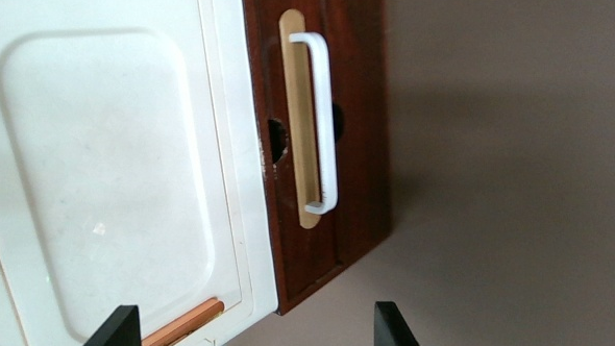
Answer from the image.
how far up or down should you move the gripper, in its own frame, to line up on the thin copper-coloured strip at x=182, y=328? Down by 10.7 cm.
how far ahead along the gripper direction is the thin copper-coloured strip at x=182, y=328 Around 14.2 cm.
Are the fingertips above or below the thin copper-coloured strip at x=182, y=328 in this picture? Above.
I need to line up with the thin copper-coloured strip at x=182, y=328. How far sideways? Left by 6.8 cm.
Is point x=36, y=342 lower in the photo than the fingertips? Yes.
